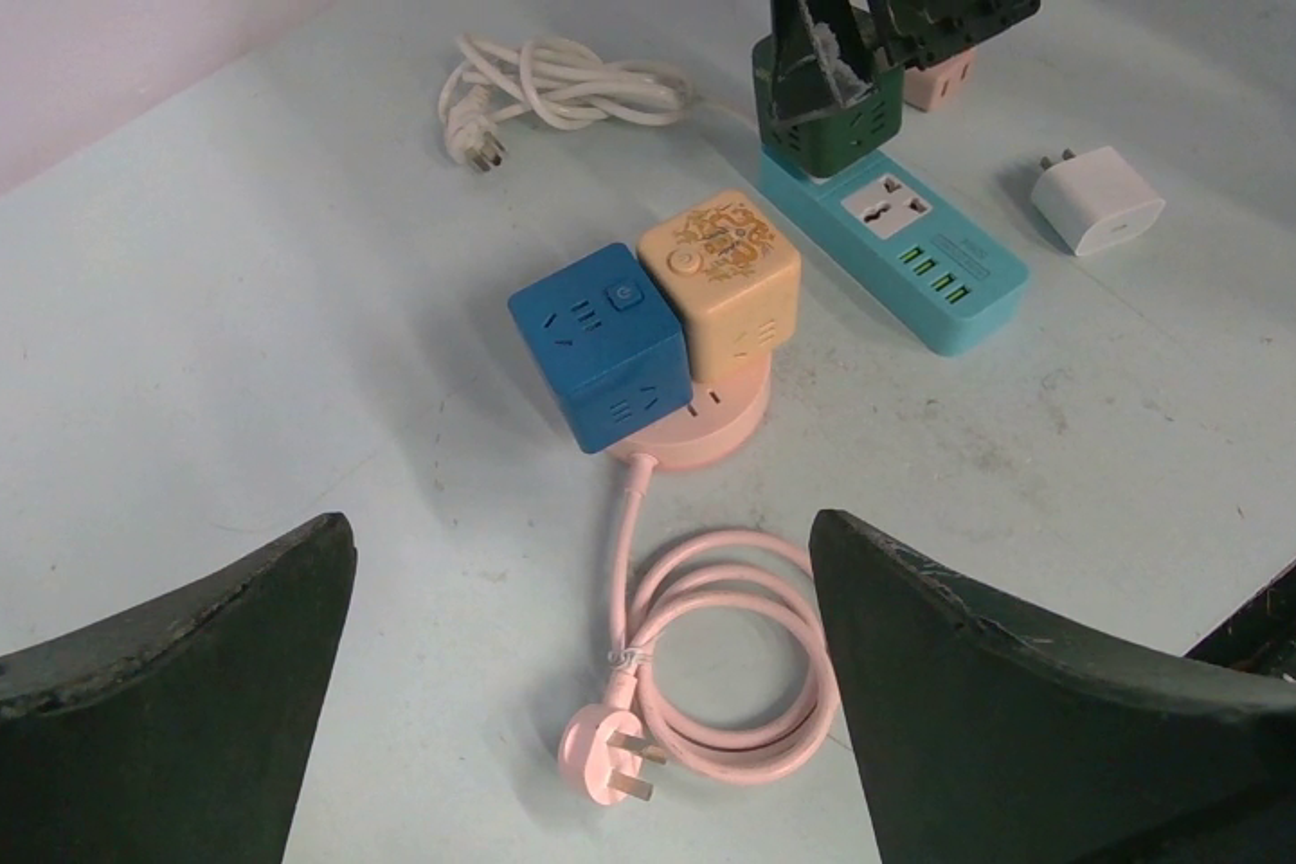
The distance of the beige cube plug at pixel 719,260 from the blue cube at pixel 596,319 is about 6 centimetres.
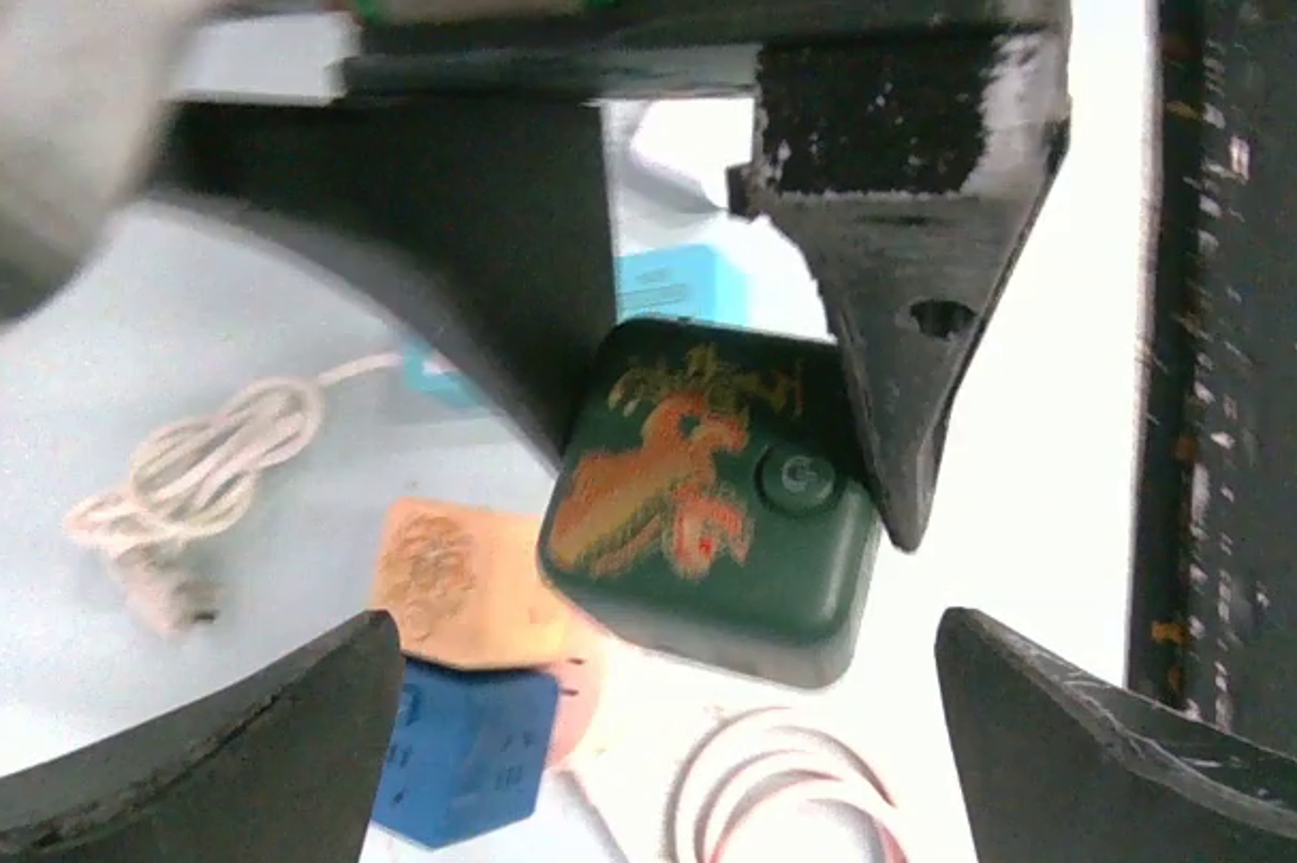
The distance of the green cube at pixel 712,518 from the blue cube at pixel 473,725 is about 20 centimetres.
